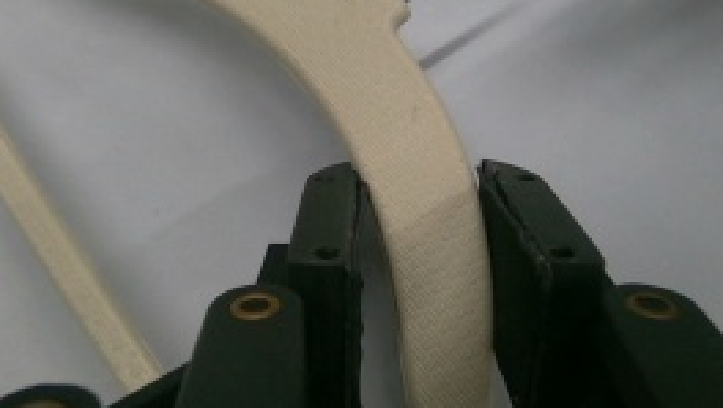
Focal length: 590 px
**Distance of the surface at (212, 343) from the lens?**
About 61 millimeters

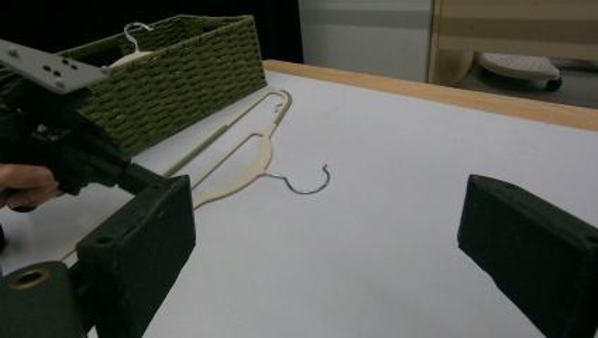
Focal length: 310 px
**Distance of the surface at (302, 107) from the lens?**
About 471 millimeters

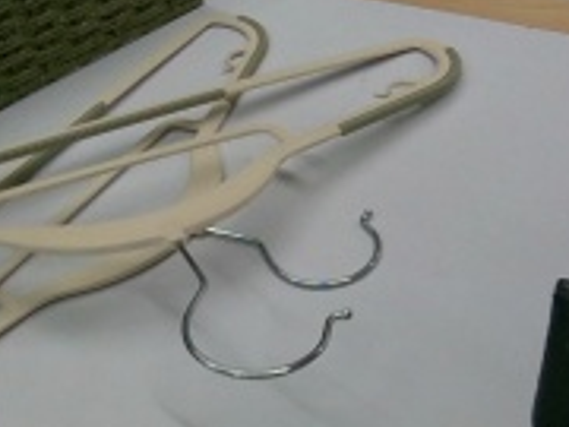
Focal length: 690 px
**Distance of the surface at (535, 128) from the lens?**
About 343 millimeters

